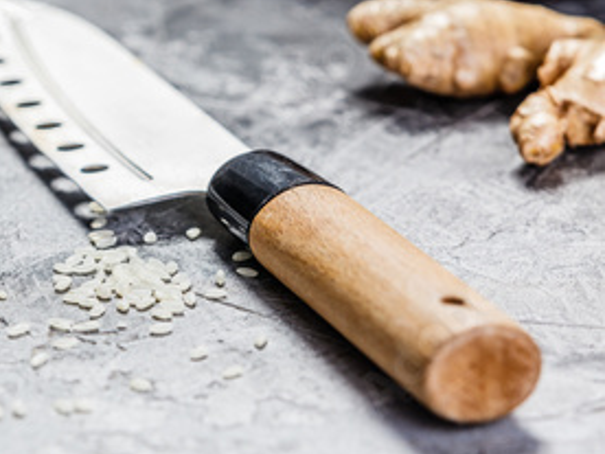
distance from camera to the wooden knife handle?
49.4 cm
In the real world, how wide is the wooden knife handle?
2.8 cm
Give an estimate of the overall length of the black knife bolster.
2.7 cm
